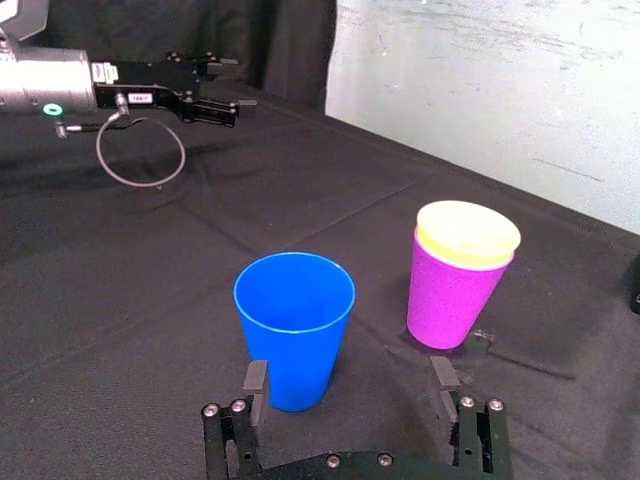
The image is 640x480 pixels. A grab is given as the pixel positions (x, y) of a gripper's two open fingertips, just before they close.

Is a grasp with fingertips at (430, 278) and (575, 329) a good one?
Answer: No

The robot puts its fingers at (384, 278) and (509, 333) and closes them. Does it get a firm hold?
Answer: No

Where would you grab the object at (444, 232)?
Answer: [[395, 245], [521, 283]]

